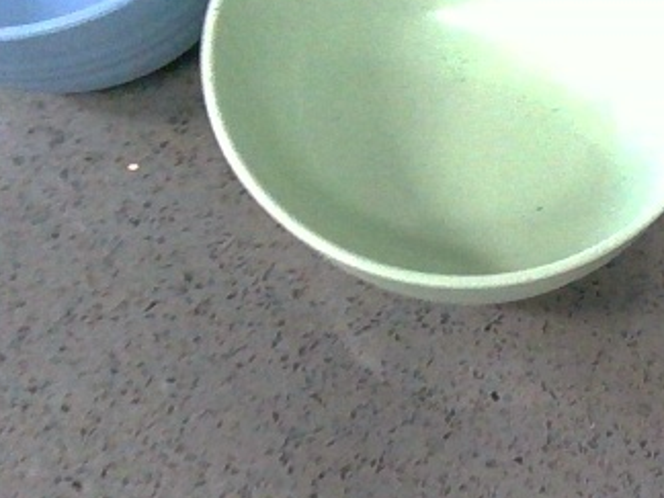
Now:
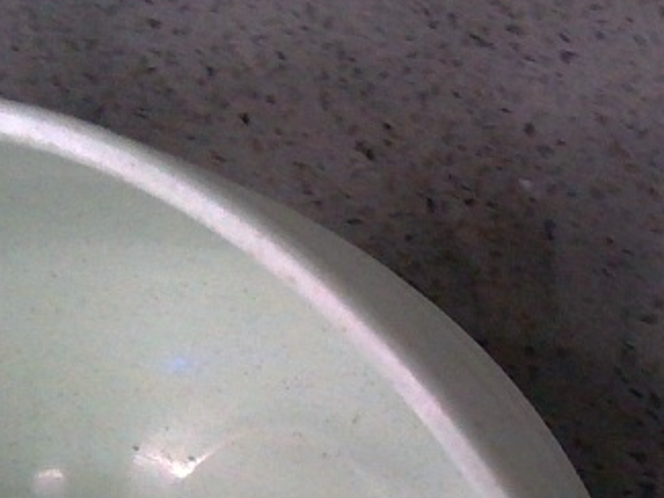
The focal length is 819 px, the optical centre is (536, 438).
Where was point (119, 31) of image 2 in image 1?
out of view
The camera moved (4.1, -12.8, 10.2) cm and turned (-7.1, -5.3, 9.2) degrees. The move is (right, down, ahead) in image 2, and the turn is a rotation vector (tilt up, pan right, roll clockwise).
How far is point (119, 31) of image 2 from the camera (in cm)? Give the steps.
Same point in image 1: out of view, so can't triangulate
Depth ≈ 16.4 cm
